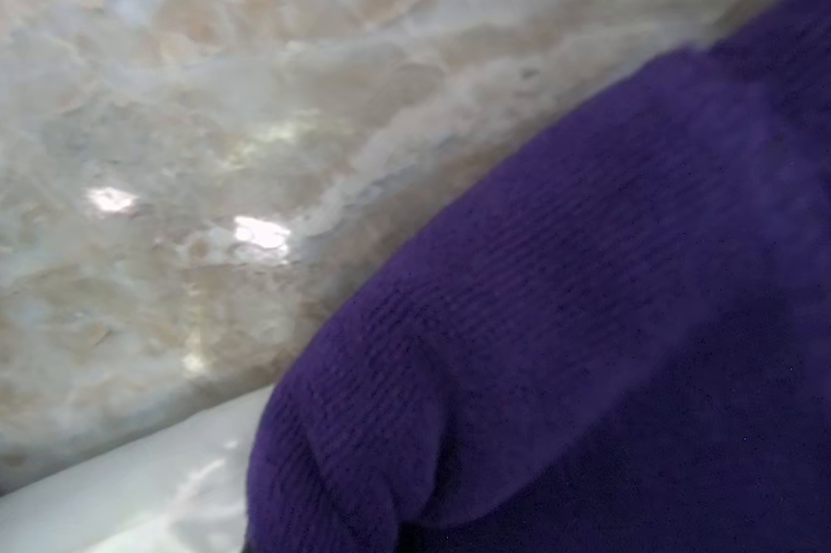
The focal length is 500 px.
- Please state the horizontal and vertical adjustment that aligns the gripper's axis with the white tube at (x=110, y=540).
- 4.8 centimetres to the left, 0.8 centimetres down
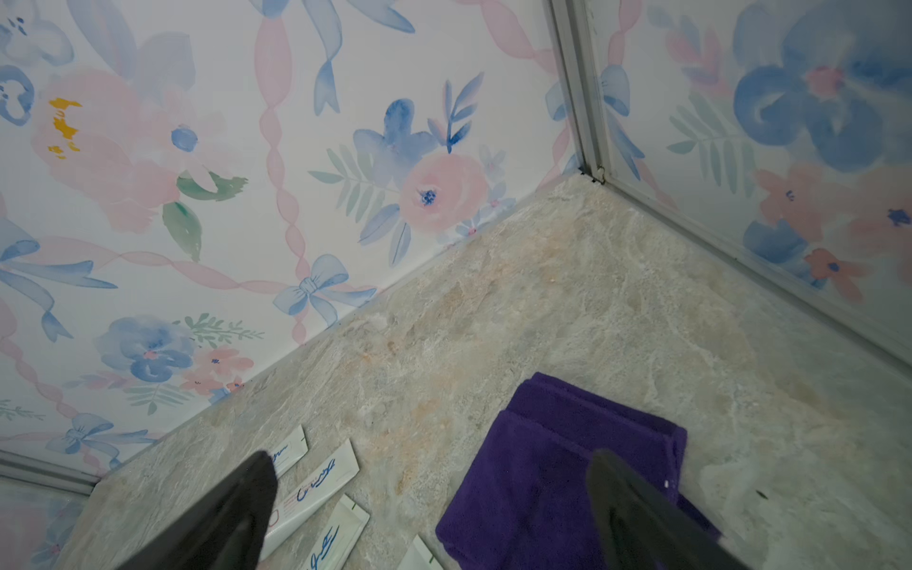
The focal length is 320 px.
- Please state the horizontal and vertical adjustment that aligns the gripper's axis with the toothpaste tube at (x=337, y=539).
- 11.2 centimetres to the left, 29.3 centimetres down
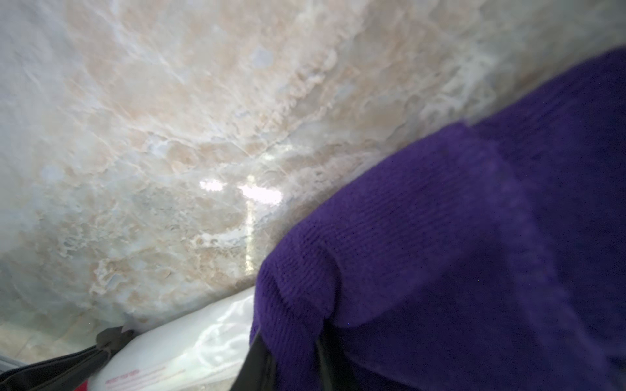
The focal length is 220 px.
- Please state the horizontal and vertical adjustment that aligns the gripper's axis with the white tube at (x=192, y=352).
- 5.7 centimetres to the left, 2.9 centimetres down
